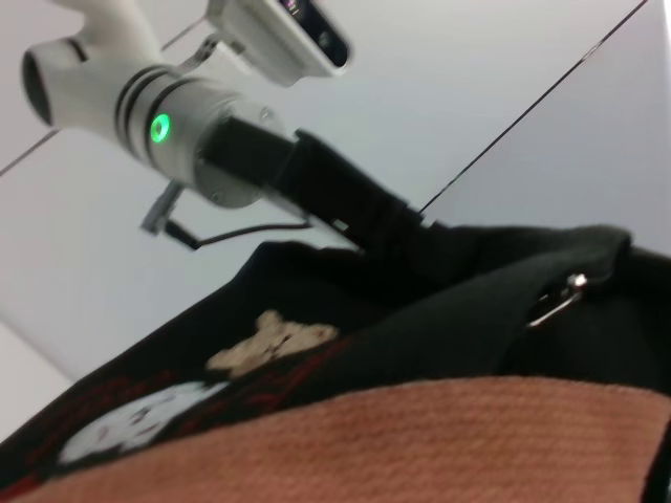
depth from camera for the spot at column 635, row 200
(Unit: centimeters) about 82.8 cm
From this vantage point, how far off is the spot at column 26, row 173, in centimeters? about 68.6 cm
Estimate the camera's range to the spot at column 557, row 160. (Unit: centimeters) about 91.6 cm
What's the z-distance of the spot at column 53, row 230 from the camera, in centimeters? about 71.7 cm
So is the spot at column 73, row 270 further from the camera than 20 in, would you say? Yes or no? yes
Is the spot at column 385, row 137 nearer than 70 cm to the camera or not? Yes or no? no
